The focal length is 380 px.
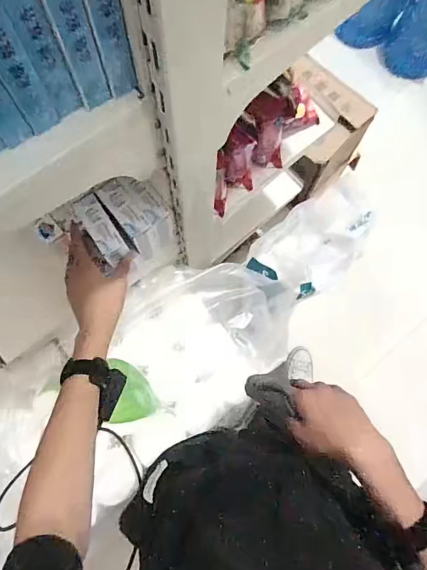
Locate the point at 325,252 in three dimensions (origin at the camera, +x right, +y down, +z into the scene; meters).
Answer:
(0.249, -0.071, 0.844)

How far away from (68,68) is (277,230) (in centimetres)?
61.8

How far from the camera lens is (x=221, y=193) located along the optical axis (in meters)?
0.69

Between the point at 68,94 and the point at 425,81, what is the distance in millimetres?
1614

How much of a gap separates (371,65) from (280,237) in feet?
3.81

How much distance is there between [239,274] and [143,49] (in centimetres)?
46.1

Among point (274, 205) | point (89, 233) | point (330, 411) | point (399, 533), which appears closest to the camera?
point (399, 533)

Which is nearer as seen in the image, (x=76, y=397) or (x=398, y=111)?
(x=76, y=397)

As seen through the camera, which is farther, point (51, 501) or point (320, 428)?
point (320, 428)

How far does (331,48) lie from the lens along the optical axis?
62.10 inches

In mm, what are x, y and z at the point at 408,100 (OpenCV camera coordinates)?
(806, -762, 1574)

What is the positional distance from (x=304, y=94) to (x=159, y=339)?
54.5 cm

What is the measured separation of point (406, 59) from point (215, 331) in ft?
4.59

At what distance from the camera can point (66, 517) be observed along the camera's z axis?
37.3 cm

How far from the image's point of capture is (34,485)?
37.7cm

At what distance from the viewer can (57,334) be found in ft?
2.18

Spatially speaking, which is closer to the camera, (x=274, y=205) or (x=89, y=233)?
(x=89, y=233)

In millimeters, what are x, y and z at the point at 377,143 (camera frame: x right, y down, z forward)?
(770, -667, 1792)

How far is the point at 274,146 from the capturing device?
697 millimetres

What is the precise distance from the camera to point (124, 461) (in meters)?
0.65

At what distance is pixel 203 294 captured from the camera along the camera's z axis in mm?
729

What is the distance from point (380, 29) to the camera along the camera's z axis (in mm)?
1439

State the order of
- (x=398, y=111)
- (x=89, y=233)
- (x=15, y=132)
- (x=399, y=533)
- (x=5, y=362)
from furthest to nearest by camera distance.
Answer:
1. (x=398, y=111)
2. (x=5, y=362)
3. (x=89, y=233)
4. (x=399, y=533)
5. (x=15, y=132)
